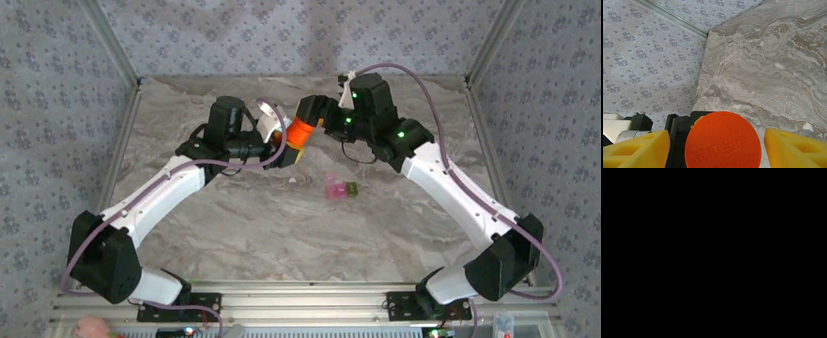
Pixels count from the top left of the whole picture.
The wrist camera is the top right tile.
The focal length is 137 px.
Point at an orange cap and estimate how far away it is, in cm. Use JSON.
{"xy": [722, 140], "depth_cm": 9.5}
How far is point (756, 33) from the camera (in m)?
0.500
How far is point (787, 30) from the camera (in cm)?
40.7
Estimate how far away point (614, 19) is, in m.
0.567
